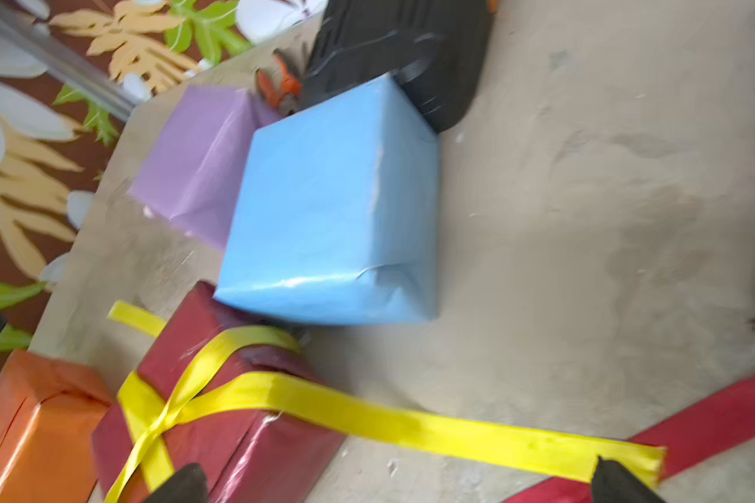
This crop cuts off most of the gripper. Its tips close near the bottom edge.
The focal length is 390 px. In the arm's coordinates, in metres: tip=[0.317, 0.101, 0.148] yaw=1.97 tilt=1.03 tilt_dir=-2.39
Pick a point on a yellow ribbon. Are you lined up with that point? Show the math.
Yellow ribbon: pixel (548, 453)
Spot straight below the gripper: (533, 481)
Offset right in the picture ~ 0.010 m
Offset up in the picture ~ 0.013 m
Picture right, in the arm's axes = (cos(yaw), sin(yaw)) = (cos(1.97), sin(1.97)) = (-0.389, 0.921)
Picture up, in the arm's axes = (-sin(yaw), cos(yaw)) = (-0.921, -0.389)
Move = offset right * picture right + offset up * picture up = 0.010 * (-0.389, 0.921) + 0.013 * (-0.921, -0.389) = (-0.016, 0.004) m
Target = tip + move = (0.317, 0.101) + (-0.016, 0.004) = (0.301, 0.105) m
Distance to move = sqrt((-0.016)**2 + 0.004**2) = 0.016 m
Lined up (within 0.02 m)? 0.016 < 0.02, so yes
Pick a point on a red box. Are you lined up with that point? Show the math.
Red box: pixel (263, 455)
Spot straight below the gripper: (533, 481)
Offset right in the picture ~ -0.127 m
Offset up in the picture ~ 0.011 m
Picture right, in the arm's axes = (cos(yaw), sin(yaw)) = (cos(1.97), sin(1.97)) = (-0.389, 0.921)
Picture up, in the arm's axes = (-sin(yaw), cos(yaw)) = (-0.921, -0.389)
Move = offset right * picture right + offset up * picture up = -0.127 * (-0.389, 0.921) + 0.011 * (-0.921, -0.389) = (0.039, -0.121) m
Target = tip + move = (0.317, 0.101) + (0.039, -0.121) = (0.356, -0.020) m
Distance to move = sqrt(0.039**2 + (-0.121)**2) = 0.127 m
Lined up (within 0.02 m)? 0.127 >= 0.02, so no
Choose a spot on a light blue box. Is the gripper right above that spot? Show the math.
Light blue box: pixel (332, 248)
Spot straight below the gripper: (533, 481)
Offset right in the picture ~ -0.076 m
Offset up in the picture ~ 0.109 m
Picture right, in the arm's axes = (cos(yaw), sin(yaw)) = (cos(1.97), sin(1.97)) = (-0.389, 0.921)
Picture up, in the arm's axes = (-sin(yaw), cos(yaw)) = (-0.921, -0.389)
Move = offset right * picture right + offset up * picture up = -0.076 * (-0.389, 0.921) + 0.109 * (-0.921, -0.389) = (-0.071, -0.112) m
Target = tip + move = (0.317, 0.101) + (-0.071, -0.112) = (0.246, -0.011) m
Distance to move = sqrt((-0.071)**2 + (-0.112)**2) = 0.133 m
Lined up (within 0.02 m)? 0.133 >= 0.02, so no
